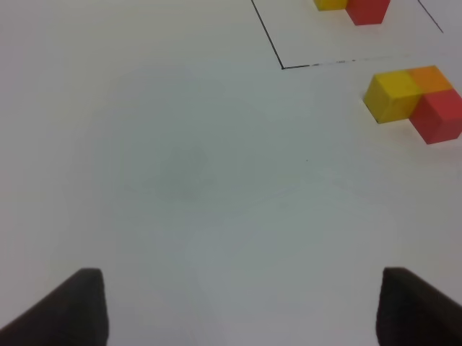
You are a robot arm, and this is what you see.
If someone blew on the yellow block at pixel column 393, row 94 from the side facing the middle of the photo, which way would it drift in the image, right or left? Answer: Right.
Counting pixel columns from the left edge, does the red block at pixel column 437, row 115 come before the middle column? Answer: No.
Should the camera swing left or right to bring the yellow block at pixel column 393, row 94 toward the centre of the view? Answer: Right.
